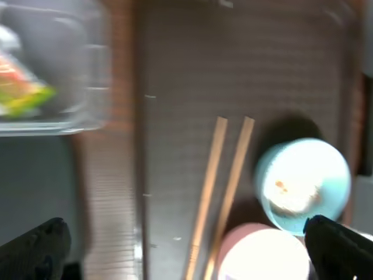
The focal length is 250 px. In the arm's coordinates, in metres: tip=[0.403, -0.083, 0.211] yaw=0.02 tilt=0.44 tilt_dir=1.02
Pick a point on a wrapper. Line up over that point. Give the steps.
Wrapper: at (12, 82)
Spot straight below the gripper: (141, 152)
Offset right in the image ≈ -0.123 m
Offset up in the image ≈ 0.074 m
Image right, in the arm's axes = (cos(yaw), sin(yaw)) = (cos(0.02), sin(0.02)) = (1.000, 0.020)
Image up, in the arm's axes = (-sin(yaw), cos(yaw)) = (-0.020, 1.000)
Move = offset right × image right + offset up × image up = -0.123 × (1.000, 0.020) + 0.074 × (-0.020, 1.000) = (-0.124, 0.072) m
New position = tip + move = (0.403, -0.083) + (-0.124, 0.072) = (0.279, -0.011) m
Distance to move = √((-0.124)² + 0.072²) = 0.143 m
Lined up before the move (within 0.02 m)? 0.143 ≥ 0.02, so no
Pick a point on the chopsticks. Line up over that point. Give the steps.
Chopsticks: at (227, 200)
Spot straight below the gripper: (141, 152)
Offset right in the image ≈ 0.113 m
Offset up in the image ≈ -0.067 m
Image right, in the arm's axes = (cos(yaw), sin(yaw)) = (cos(0.02), sin(0.02)) = (1.000, 0.020)
Image up, in the arm's axes = (-sin(yaw), cos(yaw)) = (-0.020, 1.000)
Move = offset right × image right + offset up × image up = 0.113 × (1.000, 0.020) + (-0.067) × (-0.020, 1.000) = (0.114, -0.065) m
New position = tip + move = (0.403, -0.083) + (0.114, -0.065) = (0.517, -0.148) m
Distance to move = √(0.114² + (-0.065)²) = 0.131 m
Lined up before the move (within 0.02 m)? 0.131 ≥ 0.02, so no
